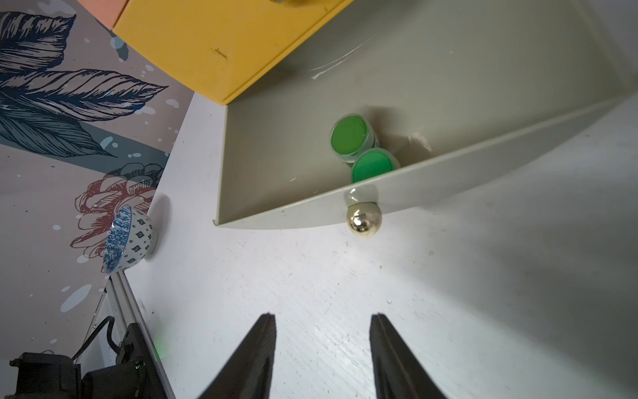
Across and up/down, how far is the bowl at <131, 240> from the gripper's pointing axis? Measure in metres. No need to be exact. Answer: Left by 0.33m, down by 0.15m
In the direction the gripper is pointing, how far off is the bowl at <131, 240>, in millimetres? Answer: 249mm
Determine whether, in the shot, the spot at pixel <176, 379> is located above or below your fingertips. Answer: Below
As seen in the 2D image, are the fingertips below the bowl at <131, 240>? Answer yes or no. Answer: Yes
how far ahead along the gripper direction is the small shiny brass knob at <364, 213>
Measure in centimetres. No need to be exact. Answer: 6cm
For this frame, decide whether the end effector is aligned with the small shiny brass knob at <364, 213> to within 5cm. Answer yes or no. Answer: Yes
